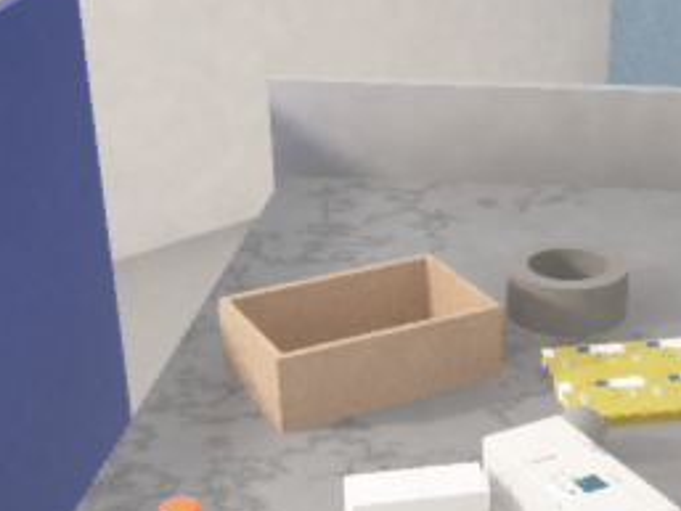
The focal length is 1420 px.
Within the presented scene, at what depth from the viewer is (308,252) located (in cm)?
148.6

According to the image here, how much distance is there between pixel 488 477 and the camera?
0.987 meters

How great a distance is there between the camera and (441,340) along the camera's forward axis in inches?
46.34

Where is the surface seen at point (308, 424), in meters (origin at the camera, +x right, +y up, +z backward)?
(-0.026, -0.137, -1.150)

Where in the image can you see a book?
[655,377]

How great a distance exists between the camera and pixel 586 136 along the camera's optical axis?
1.616 meters

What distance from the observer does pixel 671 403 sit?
114.1cm

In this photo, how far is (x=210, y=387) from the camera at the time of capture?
1.220 metres

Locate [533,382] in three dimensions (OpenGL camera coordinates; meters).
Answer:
(0.165, -0.108, -1.206)

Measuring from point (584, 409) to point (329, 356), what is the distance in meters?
0.207

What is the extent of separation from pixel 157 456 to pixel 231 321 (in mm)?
143

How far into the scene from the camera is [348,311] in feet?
4.191

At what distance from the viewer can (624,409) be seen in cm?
113.6
